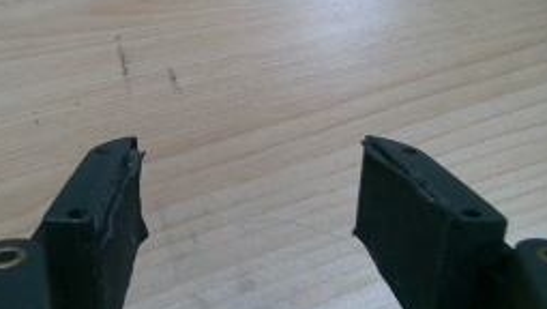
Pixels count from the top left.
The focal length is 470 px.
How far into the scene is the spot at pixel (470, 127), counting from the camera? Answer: Roughly 205 mm.
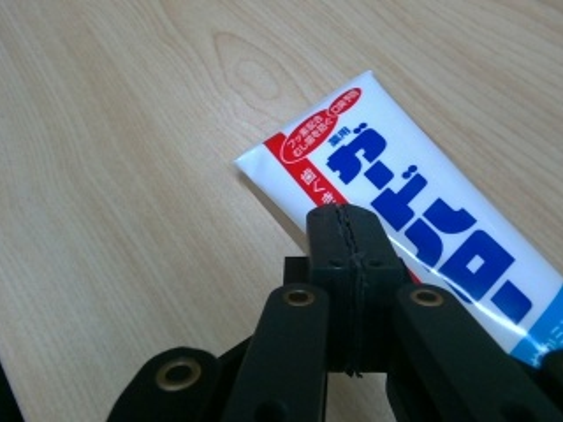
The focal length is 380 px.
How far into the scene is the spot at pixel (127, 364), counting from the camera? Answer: Roughly 125 mm.
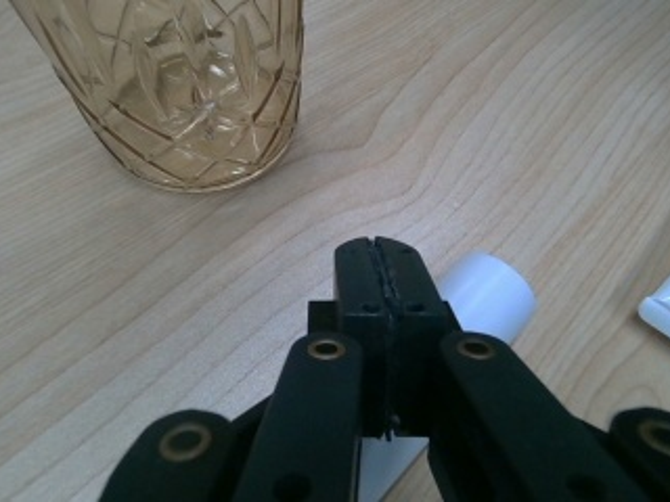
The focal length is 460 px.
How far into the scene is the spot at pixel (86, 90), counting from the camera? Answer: Roughly 118 mm.
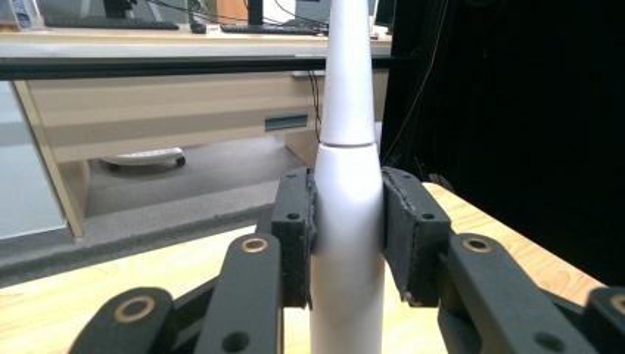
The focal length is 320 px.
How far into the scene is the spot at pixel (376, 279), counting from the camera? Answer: Roughly 105 mm.
